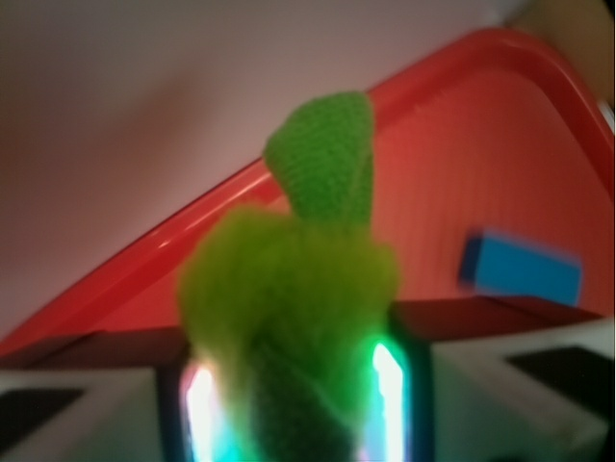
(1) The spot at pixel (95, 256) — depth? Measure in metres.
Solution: 0.142
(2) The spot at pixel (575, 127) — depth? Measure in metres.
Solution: 0.166
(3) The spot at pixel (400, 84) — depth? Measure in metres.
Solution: 0.150
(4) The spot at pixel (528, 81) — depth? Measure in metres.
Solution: 0.165
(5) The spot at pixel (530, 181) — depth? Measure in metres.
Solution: 0.162
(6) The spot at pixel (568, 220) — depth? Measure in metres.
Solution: 0.163
